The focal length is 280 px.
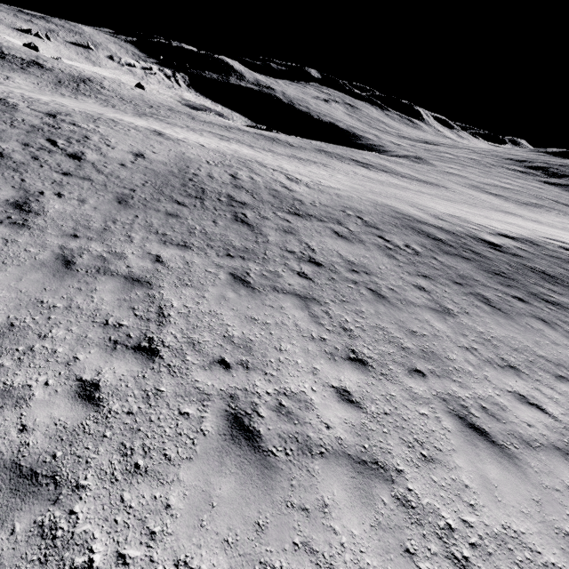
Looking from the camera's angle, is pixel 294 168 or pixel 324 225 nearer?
pixel 324 225

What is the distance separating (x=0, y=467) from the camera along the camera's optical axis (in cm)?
322

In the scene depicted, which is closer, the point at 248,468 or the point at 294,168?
the point at 248,468

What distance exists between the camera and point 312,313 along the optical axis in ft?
23.1

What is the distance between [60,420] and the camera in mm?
3770

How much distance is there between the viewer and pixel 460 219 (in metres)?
19.3

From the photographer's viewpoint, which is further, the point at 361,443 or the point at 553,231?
the point at 553,231

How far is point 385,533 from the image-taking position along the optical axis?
11.3 feet

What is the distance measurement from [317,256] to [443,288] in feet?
14.6

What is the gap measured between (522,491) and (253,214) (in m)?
10.6

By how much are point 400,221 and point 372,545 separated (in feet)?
47.6

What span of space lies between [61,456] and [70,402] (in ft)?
2.54

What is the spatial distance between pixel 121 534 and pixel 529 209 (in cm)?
6417

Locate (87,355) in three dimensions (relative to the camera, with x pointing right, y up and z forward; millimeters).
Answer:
(-3264, -1171, 4715)

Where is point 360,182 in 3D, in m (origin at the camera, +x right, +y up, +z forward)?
(7.29, 9.76, 27.27)

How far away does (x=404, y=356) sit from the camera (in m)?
6.42

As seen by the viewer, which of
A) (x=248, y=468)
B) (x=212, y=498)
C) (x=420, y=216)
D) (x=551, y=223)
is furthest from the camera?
(x=551, y=223)

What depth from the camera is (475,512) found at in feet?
12.7

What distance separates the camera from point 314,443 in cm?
424

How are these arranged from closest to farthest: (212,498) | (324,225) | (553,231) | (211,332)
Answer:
(212,498) < (211,332) < (324,225) < (553,231)

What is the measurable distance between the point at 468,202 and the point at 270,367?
138 feet

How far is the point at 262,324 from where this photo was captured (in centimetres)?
629

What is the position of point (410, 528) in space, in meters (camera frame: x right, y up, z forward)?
(1.57, -3.04, 3.54)
